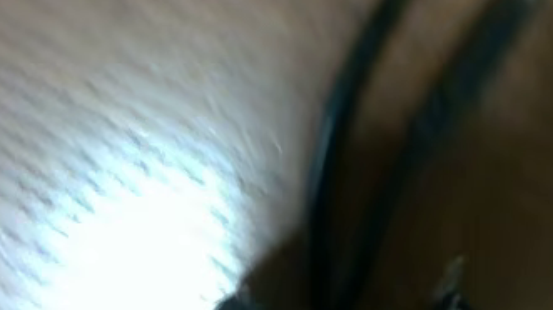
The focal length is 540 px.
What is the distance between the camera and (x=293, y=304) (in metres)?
0.10

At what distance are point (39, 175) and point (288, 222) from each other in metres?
0.04

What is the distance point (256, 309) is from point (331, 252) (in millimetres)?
17

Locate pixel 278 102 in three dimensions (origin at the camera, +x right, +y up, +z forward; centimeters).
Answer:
(0.1, 0.9, 9.0)

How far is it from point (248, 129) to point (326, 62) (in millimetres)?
17

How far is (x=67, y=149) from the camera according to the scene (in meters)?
0.10

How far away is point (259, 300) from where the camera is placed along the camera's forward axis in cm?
9.7

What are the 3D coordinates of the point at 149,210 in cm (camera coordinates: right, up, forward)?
(-2.2, -1.0, 9.7)

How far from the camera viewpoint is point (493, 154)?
8.7cm

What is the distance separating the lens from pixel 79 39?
92mm

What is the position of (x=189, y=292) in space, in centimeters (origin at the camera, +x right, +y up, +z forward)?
(-1.5, -2.5, 9.9)

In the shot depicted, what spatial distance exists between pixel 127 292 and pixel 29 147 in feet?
0.10

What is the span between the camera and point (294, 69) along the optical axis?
0.290 feet

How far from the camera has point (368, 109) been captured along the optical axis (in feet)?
0.29

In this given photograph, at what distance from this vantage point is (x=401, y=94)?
3.42 inches

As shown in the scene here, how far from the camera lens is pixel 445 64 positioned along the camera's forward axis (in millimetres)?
85

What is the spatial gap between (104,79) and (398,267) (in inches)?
2.33
